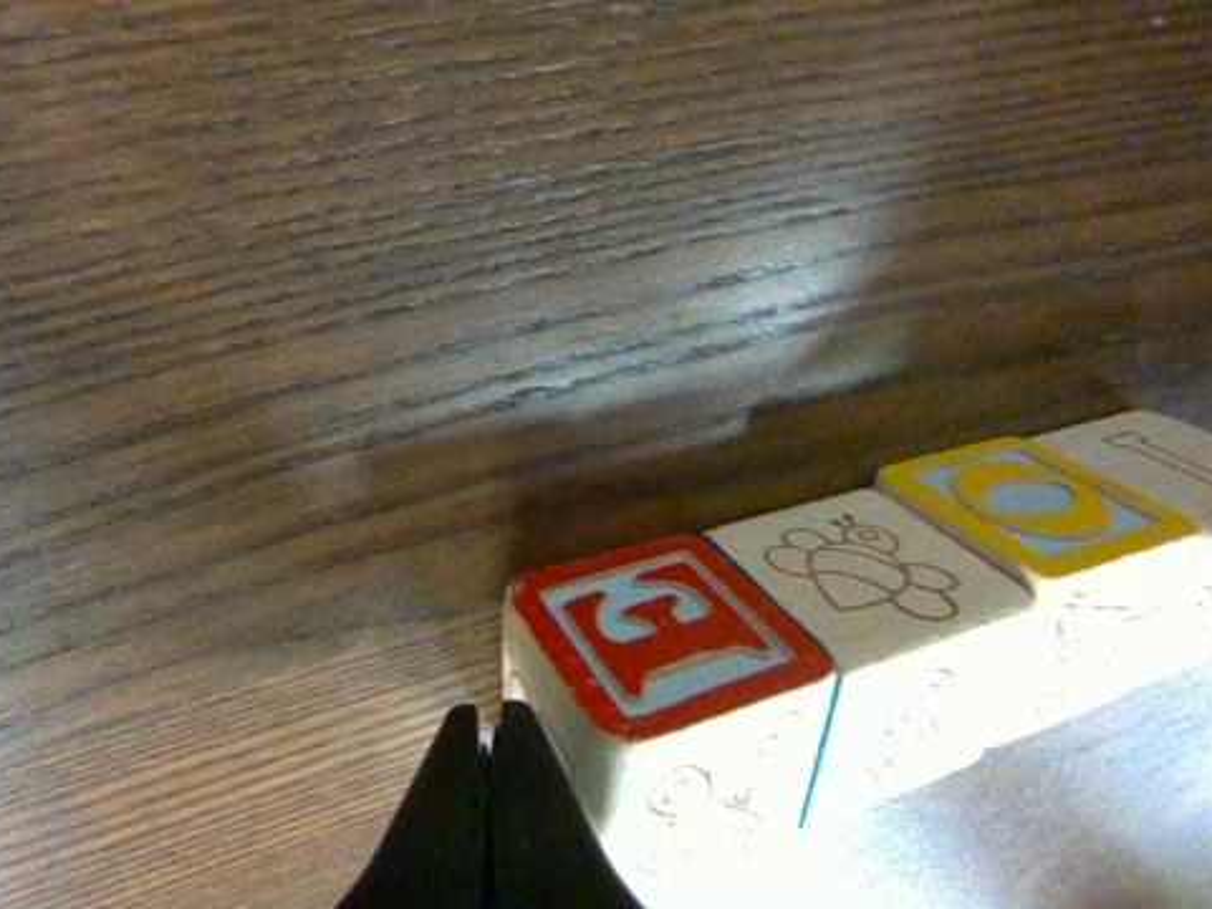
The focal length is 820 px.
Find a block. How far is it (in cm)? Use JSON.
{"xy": [917, 617], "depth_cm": 9.7}
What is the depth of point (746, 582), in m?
0.10
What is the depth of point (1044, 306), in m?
0.12
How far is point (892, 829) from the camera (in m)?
0.18
